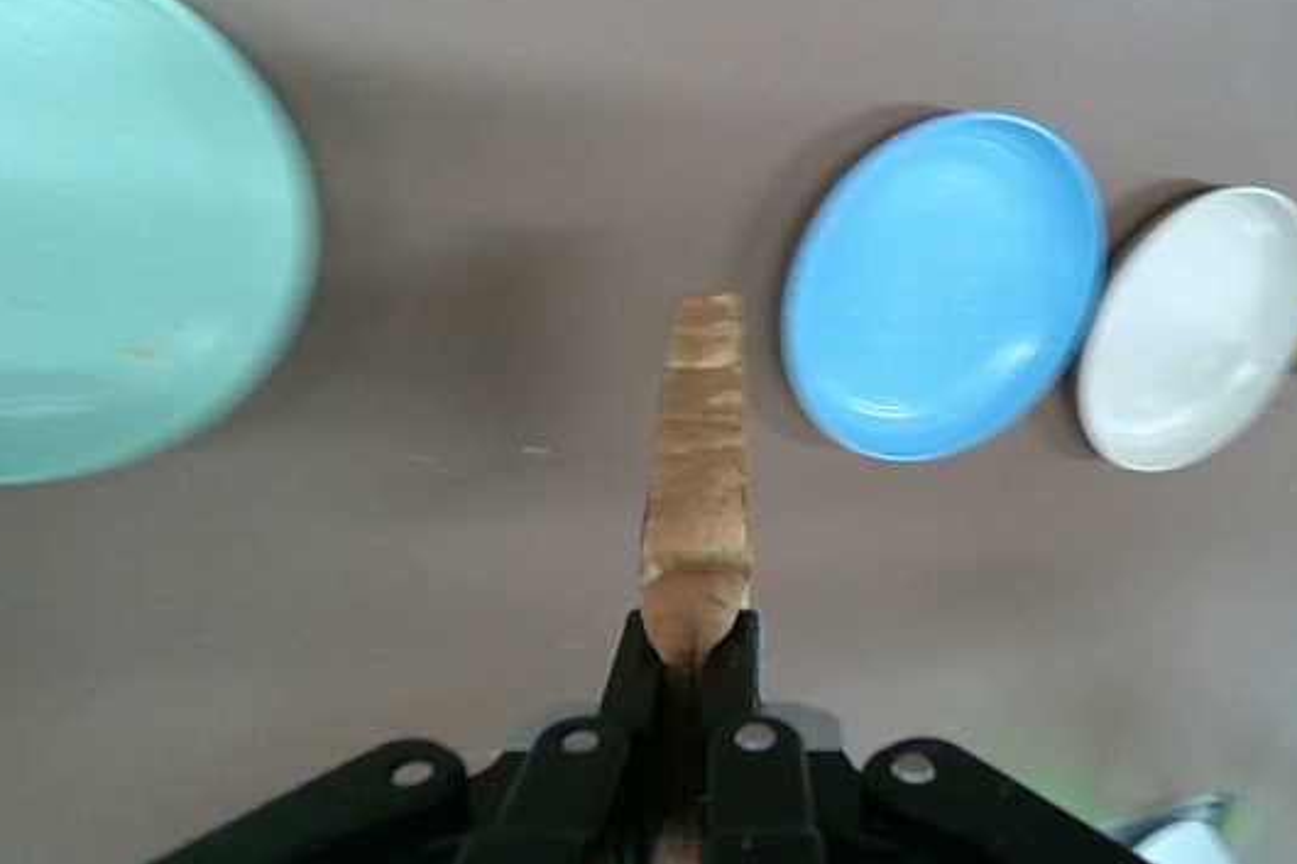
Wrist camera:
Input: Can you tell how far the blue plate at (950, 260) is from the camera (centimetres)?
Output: About 51.3 cm.
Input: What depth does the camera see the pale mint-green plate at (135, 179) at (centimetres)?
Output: About 34.8 cm.
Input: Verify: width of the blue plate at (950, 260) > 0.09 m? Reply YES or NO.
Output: YES.
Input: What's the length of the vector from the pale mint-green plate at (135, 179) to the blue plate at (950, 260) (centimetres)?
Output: About 37.5 cm.
